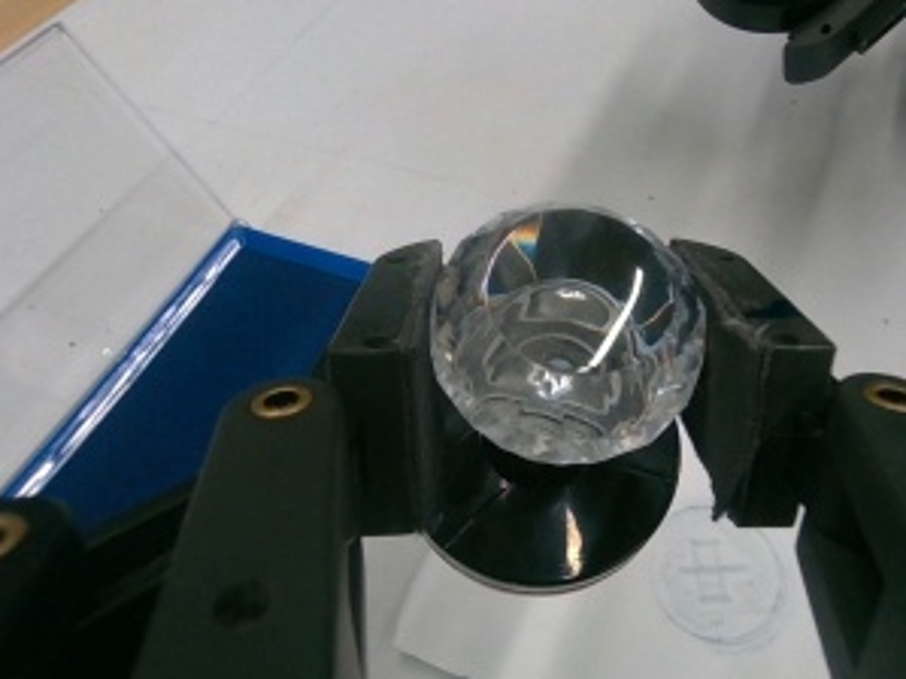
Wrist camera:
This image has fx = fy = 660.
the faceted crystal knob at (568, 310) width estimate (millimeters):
35
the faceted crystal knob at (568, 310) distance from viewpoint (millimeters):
84
